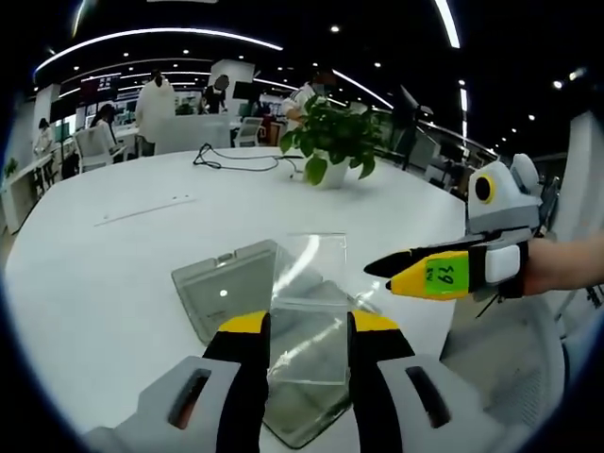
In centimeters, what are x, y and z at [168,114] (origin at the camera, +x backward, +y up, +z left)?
(-147.2, 115.9, 145.1)

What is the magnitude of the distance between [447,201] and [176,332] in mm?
1405

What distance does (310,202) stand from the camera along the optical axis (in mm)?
539

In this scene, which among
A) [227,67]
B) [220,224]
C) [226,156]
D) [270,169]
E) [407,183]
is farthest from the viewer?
[227,67]

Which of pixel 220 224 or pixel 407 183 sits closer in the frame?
pixel 220 224

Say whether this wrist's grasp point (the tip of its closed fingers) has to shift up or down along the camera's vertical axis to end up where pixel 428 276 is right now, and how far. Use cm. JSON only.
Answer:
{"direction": "up", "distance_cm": 3.0}

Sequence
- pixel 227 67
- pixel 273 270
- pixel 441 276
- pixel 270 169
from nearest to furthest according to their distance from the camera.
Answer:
pixel 441 276 → pixel 273 270 → pixel 270 169 → pixel 227 67

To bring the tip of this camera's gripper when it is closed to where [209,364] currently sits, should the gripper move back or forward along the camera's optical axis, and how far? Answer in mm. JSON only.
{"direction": "back", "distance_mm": 64}

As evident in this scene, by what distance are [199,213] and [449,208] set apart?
1.151m

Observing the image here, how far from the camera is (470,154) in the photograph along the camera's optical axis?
352.2 cm

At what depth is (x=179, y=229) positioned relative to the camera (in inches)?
12.66

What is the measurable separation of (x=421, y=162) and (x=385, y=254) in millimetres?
5352

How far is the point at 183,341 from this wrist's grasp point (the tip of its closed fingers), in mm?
160

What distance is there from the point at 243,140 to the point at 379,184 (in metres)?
2.300

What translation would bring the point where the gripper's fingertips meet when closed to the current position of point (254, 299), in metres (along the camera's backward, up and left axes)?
(-0.094, -0.026, 0.063)

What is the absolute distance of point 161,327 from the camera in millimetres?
162

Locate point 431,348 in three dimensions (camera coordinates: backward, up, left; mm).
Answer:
(-198, -174, -176)

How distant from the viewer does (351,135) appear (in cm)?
53.7

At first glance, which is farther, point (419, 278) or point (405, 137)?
point (405, 137)

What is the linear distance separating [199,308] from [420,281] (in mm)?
205

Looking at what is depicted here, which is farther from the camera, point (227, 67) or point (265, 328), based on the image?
point (227, 67)

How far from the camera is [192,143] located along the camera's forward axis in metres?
0.897

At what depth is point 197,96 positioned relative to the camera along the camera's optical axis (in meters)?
3.898

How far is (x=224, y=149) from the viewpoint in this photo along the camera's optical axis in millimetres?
948

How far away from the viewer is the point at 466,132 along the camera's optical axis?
340.2 cm

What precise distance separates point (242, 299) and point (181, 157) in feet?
2.748

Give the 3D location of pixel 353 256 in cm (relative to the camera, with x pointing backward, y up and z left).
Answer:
(-36.4, -5.8, -8.8)
